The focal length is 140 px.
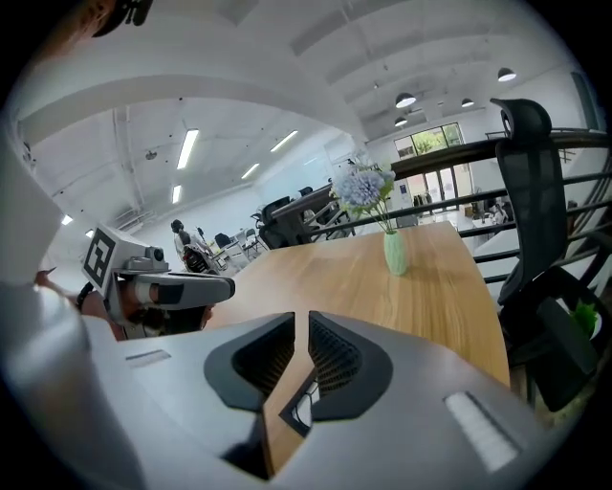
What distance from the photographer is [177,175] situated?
3499 mm

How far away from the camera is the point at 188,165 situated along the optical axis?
3430 millimetres

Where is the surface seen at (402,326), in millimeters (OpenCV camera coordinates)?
(193, 167, 232)

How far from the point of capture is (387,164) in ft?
0.845

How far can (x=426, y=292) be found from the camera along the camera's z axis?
264 millimetres

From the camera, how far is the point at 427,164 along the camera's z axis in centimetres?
44.7

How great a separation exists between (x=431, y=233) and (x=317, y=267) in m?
0.462

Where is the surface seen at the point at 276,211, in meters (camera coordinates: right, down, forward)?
(-0.207, -0.233, 1.040)

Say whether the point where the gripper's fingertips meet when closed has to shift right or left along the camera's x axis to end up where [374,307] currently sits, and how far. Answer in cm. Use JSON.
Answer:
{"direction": "right", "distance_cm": 17.1}

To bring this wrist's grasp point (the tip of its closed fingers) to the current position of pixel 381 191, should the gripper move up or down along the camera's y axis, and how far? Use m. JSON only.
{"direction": "up", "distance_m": 0.141}

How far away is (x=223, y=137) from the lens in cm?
321.7

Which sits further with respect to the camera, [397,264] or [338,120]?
[338,120]

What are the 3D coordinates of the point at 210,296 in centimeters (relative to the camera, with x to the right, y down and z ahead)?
(-9.8, 5.6, 13.0)

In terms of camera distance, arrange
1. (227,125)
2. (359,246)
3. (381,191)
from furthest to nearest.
(227,125), (359,246), (381,191)

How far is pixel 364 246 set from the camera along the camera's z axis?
57.3 cm

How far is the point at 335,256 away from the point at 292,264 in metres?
0.235

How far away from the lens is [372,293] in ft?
1.141

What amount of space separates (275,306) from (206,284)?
391mm

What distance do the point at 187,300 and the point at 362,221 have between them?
805 mm

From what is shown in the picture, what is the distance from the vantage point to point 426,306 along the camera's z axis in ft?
0.773

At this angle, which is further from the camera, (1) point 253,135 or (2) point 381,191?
(1) point 253,135

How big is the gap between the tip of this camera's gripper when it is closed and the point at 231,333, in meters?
0.053

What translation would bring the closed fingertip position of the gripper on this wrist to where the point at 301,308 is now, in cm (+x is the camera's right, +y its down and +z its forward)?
(-0.3, 14.7, 30.8)

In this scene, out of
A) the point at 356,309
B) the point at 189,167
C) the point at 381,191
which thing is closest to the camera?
the point at 381,191

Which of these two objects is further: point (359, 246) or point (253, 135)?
point (253, 135)

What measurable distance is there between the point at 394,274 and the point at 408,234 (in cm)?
23.7

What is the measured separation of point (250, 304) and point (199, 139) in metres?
4.372
